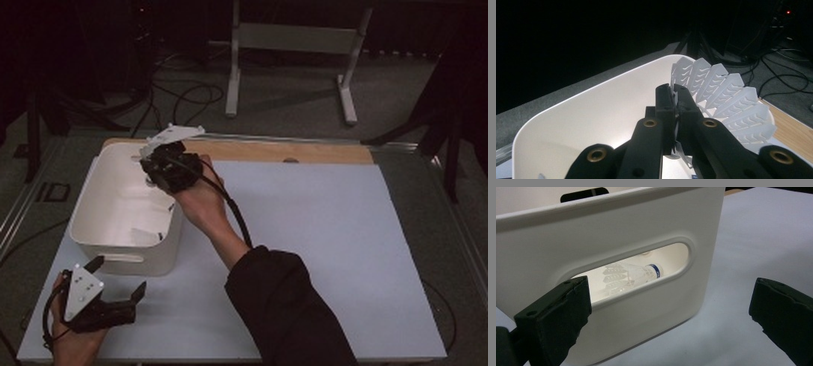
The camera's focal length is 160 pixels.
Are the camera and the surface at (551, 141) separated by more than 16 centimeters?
yes

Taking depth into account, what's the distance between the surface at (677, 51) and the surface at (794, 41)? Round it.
118 centimeters

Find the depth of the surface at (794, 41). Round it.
156 centimeters

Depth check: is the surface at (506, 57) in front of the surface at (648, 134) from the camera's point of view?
no

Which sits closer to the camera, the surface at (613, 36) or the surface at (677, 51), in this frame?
the surface at (613, 36)

